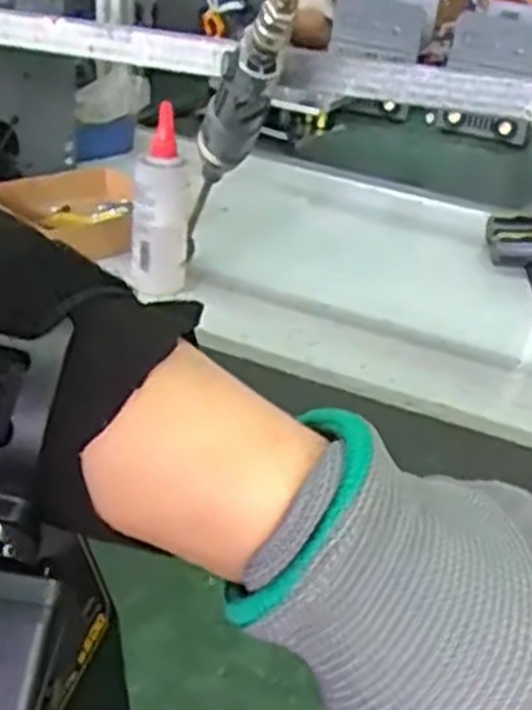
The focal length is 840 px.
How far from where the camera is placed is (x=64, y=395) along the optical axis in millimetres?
167

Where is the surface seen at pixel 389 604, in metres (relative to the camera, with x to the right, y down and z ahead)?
(0.025, 0.051, 0.170)

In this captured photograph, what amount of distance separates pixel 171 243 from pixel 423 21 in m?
0.735

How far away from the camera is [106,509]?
0.178 m

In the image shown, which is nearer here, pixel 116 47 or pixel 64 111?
pixel 116 47

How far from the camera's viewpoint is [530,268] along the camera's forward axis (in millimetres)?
937

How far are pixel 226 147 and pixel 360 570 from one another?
1.690 ft

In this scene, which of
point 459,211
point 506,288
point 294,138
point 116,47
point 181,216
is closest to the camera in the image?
point 116,47

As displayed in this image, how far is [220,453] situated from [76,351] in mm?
35

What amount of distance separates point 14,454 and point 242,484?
45 millimetres

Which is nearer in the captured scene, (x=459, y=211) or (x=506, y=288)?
(x=506, y=288)

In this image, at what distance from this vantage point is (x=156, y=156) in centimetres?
76.1

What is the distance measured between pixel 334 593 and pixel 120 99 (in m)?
1.044

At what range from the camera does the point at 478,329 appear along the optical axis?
887 mm

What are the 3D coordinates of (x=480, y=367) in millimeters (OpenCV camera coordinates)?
(202, 12, 782)

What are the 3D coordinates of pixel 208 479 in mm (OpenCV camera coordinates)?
(-11, 25, 171)

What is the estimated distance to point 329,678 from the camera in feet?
0.579

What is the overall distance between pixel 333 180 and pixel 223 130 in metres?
0.539

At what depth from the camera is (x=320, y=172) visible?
1.174 meters

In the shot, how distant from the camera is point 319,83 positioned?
582mm

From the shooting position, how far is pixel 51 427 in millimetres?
166

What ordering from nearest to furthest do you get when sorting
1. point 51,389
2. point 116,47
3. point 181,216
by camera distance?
point 51,389
point 116,47
point 181,216

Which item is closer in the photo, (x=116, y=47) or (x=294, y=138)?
(x=116, y=47)
